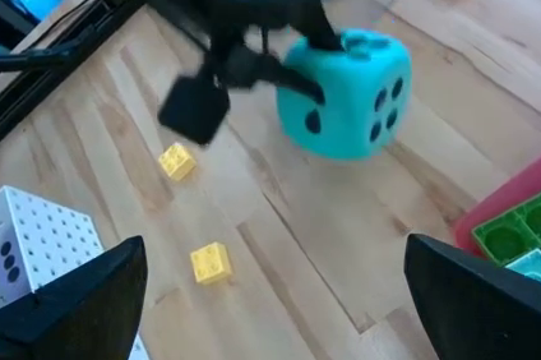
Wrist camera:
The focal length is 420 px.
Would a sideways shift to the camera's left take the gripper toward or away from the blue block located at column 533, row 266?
Away from.

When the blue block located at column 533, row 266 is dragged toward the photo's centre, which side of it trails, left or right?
Right.

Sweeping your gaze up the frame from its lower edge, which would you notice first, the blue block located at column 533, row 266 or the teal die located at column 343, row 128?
The blue block.

